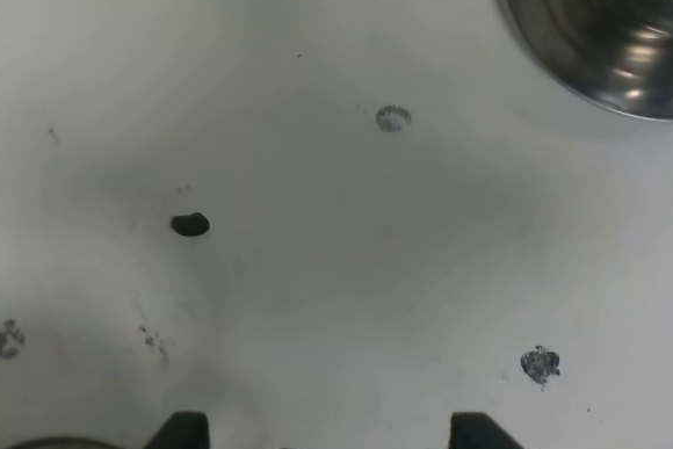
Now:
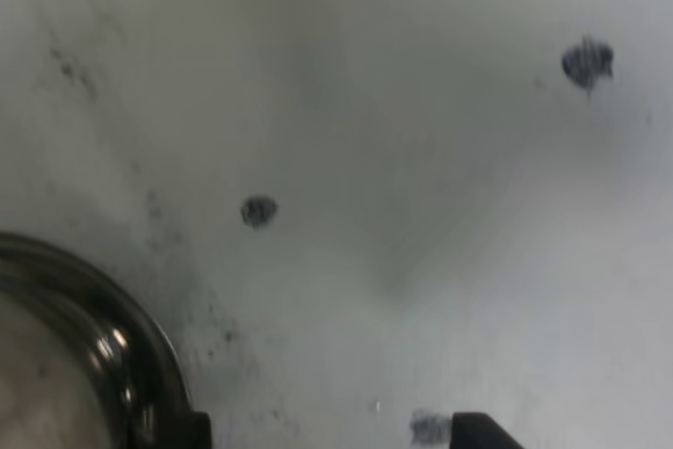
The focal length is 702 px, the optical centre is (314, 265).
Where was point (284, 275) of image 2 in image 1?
out of view
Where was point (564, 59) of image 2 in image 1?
[523, 363]
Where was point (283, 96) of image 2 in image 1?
[313, 375]
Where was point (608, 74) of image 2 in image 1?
[556, 376]
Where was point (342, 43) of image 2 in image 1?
[359, 339]
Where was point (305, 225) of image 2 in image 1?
out of view
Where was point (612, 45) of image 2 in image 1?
[558, 355]
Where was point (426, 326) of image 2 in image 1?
out of view
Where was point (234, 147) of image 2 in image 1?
[273, 411]
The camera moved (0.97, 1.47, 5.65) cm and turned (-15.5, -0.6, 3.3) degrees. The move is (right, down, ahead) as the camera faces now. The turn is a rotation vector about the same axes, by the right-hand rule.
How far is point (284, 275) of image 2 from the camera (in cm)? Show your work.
Match in image 1: out of view, so can't triangulate
Depth: about 17.9 cm
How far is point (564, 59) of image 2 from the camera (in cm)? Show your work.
Match in image 1: (523, 363)
Lens distortion: small
With the camera's turn undone = (523, 363) rotated by (15.5, 0.6, -3.3) degrees = (531, 160)
Parallax in y = 160 - 59 = 101 px
Pixels from centre = 160 - 265 = -105 px
Depth = (focal length * move down - pixels from centre * move ahead) / parallax = (702 * 1.47 - (-105) * 5.65) / 101 = (1031.94 - (-593.25)) / 101 = 1625.19 / 101 = 16.1 cm
